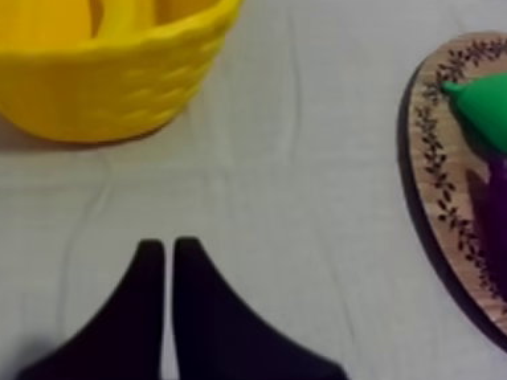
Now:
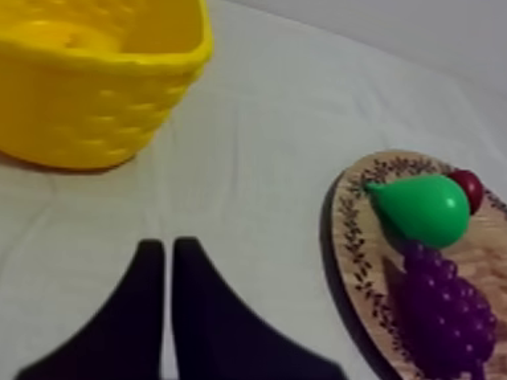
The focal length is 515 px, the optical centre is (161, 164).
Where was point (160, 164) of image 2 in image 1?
[215, 106]
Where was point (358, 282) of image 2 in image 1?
[441, 211]
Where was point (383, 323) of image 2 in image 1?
[469, 256]
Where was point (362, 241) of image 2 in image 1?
[443, 158]
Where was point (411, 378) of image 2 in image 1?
[498, 316]
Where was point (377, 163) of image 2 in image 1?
[453, 54]
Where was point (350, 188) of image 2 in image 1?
[425, 93]
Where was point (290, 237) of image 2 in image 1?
[366, 166]
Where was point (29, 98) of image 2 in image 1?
[51, 95]
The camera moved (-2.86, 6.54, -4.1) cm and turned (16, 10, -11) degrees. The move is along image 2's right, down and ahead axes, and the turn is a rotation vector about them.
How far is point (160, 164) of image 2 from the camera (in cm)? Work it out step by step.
Same point in image 1: (215, 106)
Lens distortion: small
Without the rotation = (215, 106) rotated by (-16, -10, 11) degrees = (121, 253)
Disparity in y = 253 - 164 = 89 px
Pixels from centre = 253 - 164 = 89 px
Depth = (focal length * move down - pixels from centre * move ahead) / disparity = (515 * 6.54 - 89 * (-4.1)) / 89 = (3368.1 - (-364.9)) / 89 = 3733 / 89 = 41.9 cm
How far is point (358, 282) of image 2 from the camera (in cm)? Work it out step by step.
Same point in image 1: (441, 211)
Lens distortion: too large to triangulate
Estimated depth ~ 36.7 cm
